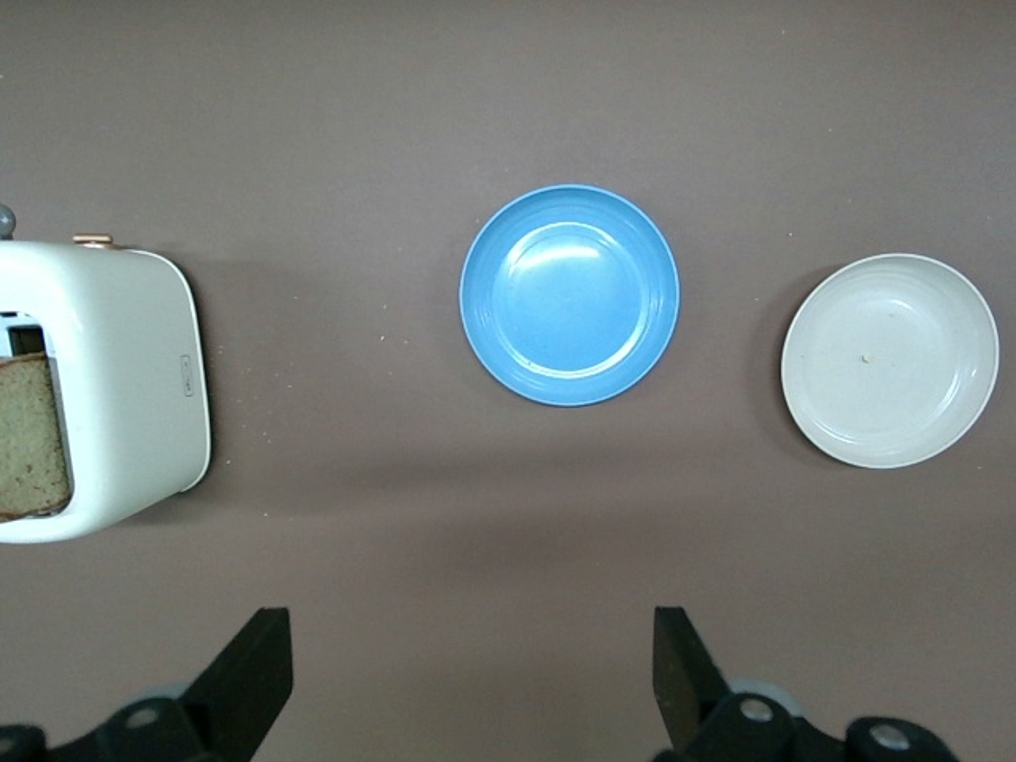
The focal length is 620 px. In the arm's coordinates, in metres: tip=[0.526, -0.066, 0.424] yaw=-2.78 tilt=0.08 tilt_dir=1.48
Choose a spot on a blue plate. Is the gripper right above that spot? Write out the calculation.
Blue plate: at (569, 292)
Where the gripper would land: (517, 384)
Error right in the image ≈ 0.049 m
Error up in the image ≈ 0.083 m
Image right, in the arm's axes = (cos(yaw), sin(yaw)) = (cos(-2.78), sin(-2.78)) = (-0.935, -0.354)
Image up, in the arm's axes = (-sin(yaw), cos(yaw)) = (0.354, -0.935)
Move = error right · image right + error up · image up = 0.049 · (-0.935, -0.354) + 0.083 · (0.354, -0.935) = (-0.016, -0.095) m
New position = tip + move = (0.526, -0.066) + (-0.016, -0.095) = (0.510, -0.161) m
Distance to move = √((-0.016)² + (-0.095)²) = 0.096 m
Lined up (within 0.02 m)? 0.096 ≥ 0.02, so no
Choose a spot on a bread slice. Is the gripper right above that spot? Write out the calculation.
Bread slice: at (34, 464)
Where the gripper would land: (517, 384)
Error right in the image ≈ -0.334 m
Error up in the image ≈ -0.026 m
Image right, in the arm's axes = (cos(yaw), sin(yaw)) = (cos(-2.78), sin(-2.78)) = (-0.935, -0.354)
Image up, in the arm's axes = (-sin(yaw), cos(yaw)) = (0.354, -0.935)
Move = error right · image right + error up · image up = -0.334 · (-0.935, -0.354) + (-0.026) · (0.354, -0.935) = (0.303, 0.143) m
New position = tip + move = (0.526, -0.066) + (0.303, 0.143) = (0.829, 0.077) m
Distance to move = √(0.303² + 0.143²) = 0.335 m
Lined up (within 0.02 m)? 0.335 ≥ 0.02, so no
